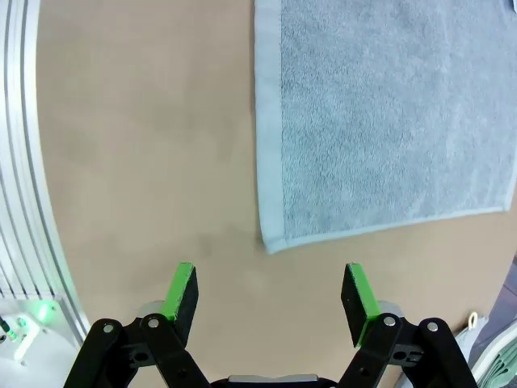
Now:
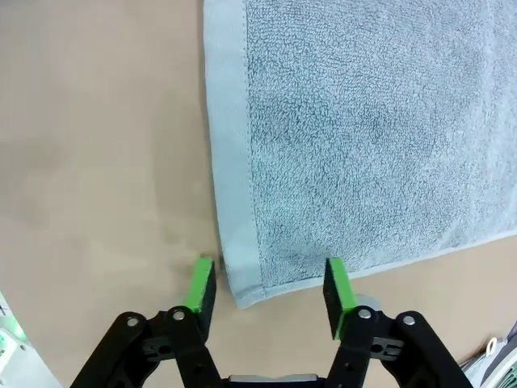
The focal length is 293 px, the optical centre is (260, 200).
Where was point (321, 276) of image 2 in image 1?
[325, 232]
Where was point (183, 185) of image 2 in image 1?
[237, 161]
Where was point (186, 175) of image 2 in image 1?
[239, 154]
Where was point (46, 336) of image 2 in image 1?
[101, 292]
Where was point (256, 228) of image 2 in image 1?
[283, 192]
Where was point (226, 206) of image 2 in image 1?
[264, 176]
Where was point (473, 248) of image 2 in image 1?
[441, 219]
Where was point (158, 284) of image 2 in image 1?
[211, 235]
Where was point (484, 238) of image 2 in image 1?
[450, 212]
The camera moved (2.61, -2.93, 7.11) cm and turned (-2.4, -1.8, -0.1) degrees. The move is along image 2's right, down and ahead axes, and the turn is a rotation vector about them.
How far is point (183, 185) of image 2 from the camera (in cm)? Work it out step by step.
In image 1: (237, 161)
Lens distortion: small
Without the rotation = (237, 161) rotated by (2.4, 1.8, 0.1) degrees = (246, 148)
Disparity in x = 246 - 183 = 63 px
Pixels from centre = 246 - 260 = -14 px
Depth = (focal length · move right - pixels from centre · move ahead) / disparity = (293 · 2.61 - (-14) · 7.11) / 63 = (764.73 - (-99.54)) / 63 = 864.27 / 63 = 13.7 cm
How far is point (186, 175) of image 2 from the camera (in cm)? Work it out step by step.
In image 1: (239, 154)
Lens distortion: small
Without the rotation = (239, 154) rotated by (2.4, 1.8, 0.1) degrees = (248, 141)
Disparity in x = 248 - 186 = 62 px
Pixels from centre = 248 - 260 = -12 px
Depth = (focal length · move right - pixels from centre · move ahead) / disparity = (293 · 2.61 - (-12) · 7.11) / 62 = (764.73 - (-85.32)) / 62 = 850.05 / 62 = 13.7 cm
